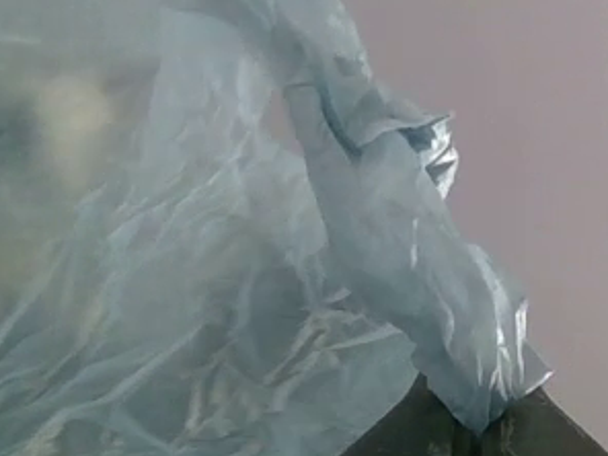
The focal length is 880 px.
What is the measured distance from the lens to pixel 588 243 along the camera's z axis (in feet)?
2.539

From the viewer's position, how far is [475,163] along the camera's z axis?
2.662 feet

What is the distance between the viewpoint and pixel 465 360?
0.350 feet

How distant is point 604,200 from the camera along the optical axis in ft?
2.515

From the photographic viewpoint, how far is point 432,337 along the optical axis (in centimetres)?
11.0

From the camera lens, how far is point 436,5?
2.691 feet

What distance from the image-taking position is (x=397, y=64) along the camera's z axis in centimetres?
83.8

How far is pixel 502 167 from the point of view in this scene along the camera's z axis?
2.630ft
